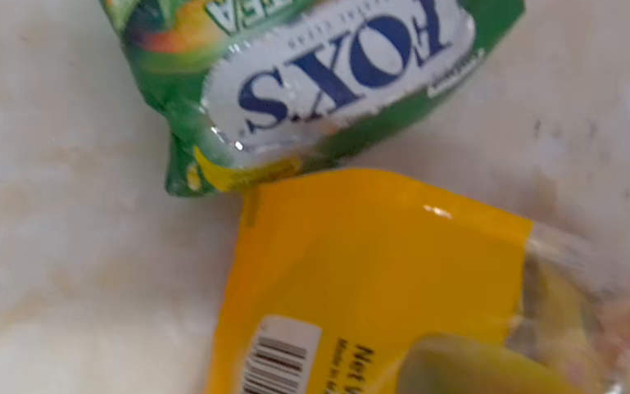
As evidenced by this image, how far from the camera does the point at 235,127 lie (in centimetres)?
17.9

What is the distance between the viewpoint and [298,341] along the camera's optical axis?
14.6 cm

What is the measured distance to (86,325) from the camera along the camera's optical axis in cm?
18.0

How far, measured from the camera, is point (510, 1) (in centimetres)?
21.8

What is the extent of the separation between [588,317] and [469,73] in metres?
0.09

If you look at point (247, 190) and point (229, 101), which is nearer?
point (229, 101)

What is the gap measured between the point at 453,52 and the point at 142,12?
0.336 feet

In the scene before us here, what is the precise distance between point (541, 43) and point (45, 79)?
0.19 m

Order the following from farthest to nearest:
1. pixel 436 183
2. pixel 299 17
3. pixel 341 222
pixel 436 183 → pixel 299 17 → pixel 341 222

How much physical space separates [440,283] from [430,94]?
0.08 meters

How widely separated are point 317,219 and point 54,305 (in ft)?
0.32

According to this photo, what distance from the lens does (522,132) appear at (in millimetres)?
243

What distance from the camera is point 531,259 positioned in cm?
16.6

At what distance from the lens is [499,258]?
0.531ft

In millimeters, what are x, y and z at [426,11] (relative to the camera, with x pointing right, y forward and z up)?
(32, 198, 53)

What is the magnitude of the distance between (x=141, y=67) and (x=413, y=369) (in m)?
0.12

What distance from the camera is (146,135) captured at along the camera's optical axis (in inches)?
7.68

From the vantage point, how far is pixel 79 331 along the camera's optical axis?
0.18 meters

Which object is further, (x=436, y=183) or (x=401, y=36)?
(x=436, y=183)

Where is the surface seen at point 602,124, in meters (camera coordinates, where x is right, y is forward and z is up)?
(0.106, 0.254, 0.023)

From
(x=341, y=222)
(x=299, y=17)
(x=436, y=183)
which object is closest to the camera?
(x=341, y=222)

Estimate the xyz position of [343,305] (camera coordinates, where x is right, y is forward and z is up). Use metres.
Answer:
(0.006, 0.148, -0.027)
